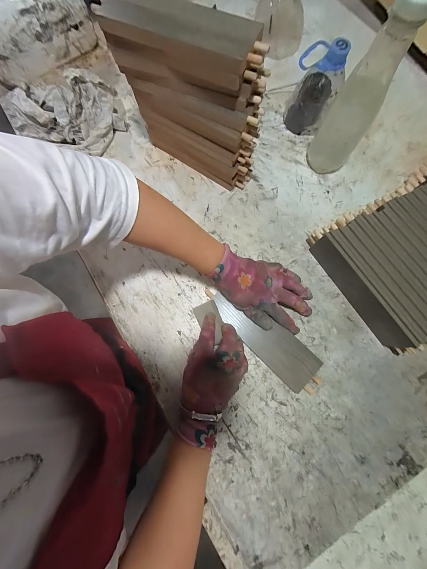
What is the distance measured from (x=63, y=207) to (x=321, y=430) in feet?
1.49

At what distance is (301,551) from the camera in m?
0.31

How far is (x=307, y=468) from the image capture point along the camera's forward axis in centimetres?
33.1

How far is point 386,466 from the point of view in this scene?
33.1 cm

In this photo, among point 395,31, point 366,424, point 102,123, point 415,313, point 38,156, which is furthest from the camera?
point 102,123

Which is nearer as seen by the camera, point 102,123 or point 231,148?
point 231,148

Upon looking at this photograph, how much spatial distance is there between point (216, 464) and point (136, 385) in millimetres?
181

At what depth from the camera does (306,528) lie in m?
0.32

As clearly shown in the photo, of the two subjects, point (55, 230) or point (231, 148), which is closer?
point (55, 230)

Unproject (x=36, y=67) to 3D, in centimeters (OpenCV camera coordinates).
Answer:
(-43.3, -53.1, 52.8)

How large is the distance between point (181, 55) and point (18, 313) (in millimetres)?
347

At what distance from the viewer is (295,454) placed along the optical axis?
33.5 cm

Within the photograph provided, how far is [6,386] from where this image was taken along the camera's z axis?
0.488 ft

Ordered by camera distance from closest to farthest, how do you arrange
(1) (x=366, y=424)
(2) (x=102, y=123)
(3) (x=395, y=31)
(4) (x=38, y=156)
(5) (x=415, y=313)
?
(4) (x=38, y=156), (3) (x=395, y=31), (5) (x=415, y=313), (1) (x=366, y=424), (2) (x=102, y=123)

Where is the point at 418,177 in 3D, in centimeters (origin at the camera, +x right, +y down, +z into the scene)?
(35.7, -18.7, 37.5)

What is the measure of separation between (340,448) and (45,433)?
1.295 feet

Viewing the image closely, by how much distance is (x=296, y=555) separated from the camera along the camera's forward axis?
1.012ft

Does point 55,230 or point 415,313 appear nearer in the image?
point 55,230

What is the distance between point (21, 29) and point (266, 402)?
926 mm

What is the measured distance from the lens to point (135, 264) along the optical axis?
1.352 feet

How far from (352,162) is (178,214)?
38.6cm

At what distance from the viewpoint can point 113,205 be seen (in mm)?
219

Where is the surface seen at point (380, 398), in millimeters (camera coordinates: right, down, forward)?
(270, 184, 348)
